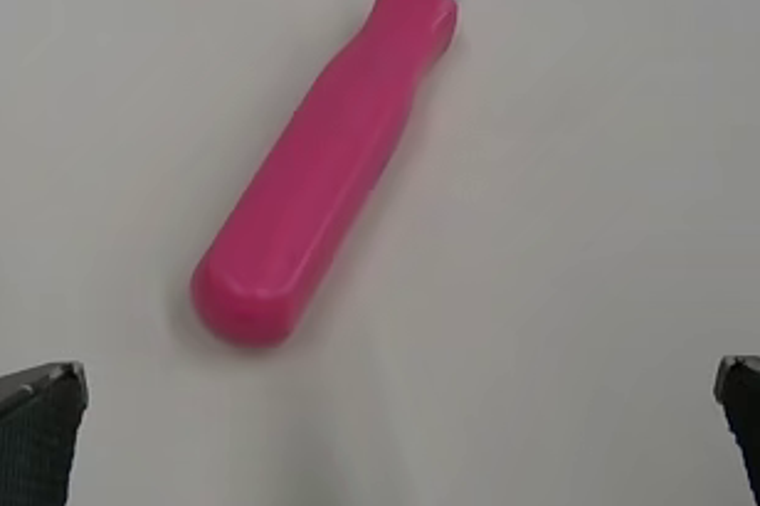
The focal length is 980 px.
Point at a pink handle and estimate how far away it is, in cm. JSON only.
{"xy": [265, 265], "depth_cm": 17.5}
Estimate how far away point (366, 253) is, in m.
0.193
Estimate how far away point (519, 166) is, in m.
0.200
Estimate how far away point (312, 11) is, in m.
0.218
